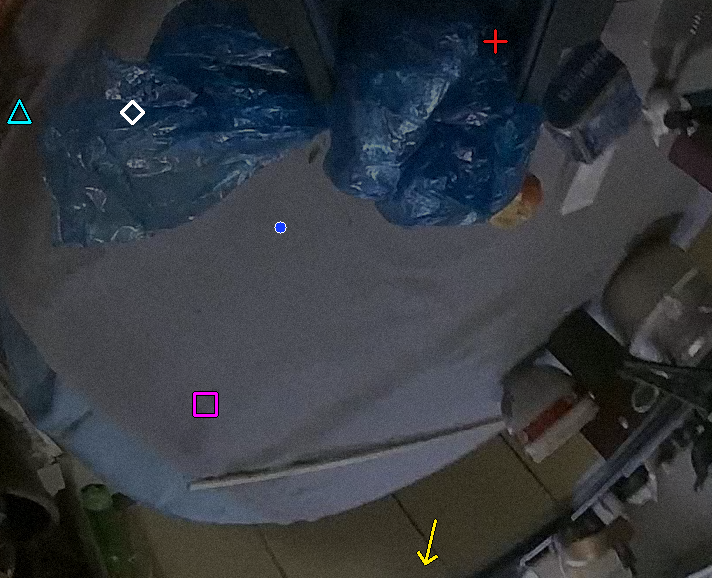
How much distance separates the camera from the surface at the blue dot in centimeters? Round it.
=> The camera is 32 centimeters from the surface at the blue dot.
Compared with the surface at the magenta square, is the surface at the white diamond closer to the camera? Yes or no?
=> yes
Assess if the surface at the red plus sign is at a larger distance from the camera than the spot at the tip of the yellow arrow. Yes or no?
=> no
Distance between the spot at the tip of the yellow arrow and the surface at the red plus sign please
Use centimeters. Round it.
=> Around 162 centimeters, point to point.
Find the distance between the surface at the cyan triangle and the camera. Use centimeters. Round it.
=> It's 24 centimeters away.
